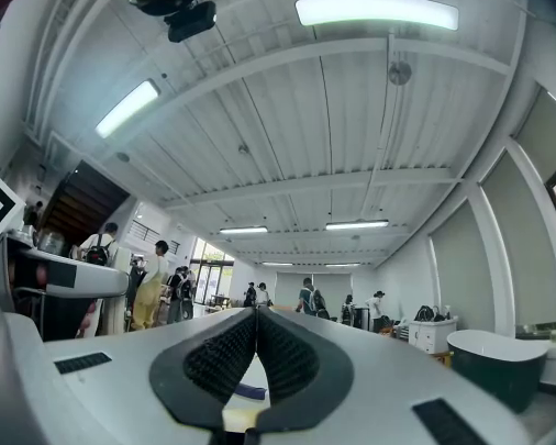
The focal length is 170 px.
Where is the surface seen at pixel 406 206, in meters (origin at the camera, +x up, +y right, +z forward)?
(0.355, 2.730, 3.162)

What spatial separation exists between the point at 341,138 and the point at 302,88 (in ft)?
2.691

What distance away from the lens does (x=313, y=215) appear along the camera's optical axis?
12.449ft

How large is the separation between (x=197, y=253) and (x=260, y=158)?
14.040ft

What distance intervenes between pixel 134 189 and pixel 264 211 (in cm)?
287.2

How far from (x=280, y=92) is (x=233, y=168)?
1396 millimetres

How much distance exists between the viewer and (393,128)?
175.2 centimetres

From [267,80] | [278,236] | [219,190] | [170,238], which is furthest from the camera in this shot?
[278,236]

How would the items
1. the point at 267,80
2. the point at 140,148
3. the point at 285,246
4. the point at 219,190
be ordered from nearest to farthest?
the point at 267,80, the point at 140,148, the point at 219,190, the point at 285,246

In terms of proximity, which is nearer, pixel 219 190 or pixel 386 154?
pixel 386 154

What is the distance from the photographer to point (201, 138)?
204.1 cm

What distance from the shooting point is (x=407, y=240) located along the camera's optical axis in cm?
417.6

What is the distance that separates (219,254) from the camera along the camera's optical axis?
533.3 centimetres

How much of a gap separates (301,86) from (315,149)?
0.883 metres

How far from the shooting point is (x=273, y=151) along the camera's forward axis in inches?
88.28

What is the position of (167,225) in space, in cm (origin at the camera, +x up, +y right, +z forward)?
(-7.5, -277.6, 364.9)

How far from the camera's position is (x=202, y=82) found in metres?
1.213

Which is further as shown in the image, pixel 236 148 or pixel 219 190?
pixel 219 190

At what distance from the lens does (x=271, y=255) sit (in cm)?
550.1

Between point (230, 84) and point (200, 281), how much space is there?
17.717 feet

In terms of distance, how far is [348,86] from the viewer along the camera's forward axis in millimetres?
1402

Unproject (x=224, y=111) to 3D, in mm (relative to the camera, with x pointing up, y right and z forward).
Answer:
(1330, -599, 1702)

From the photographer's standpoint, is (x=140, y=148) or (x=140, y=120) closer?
(x=140, y=120)
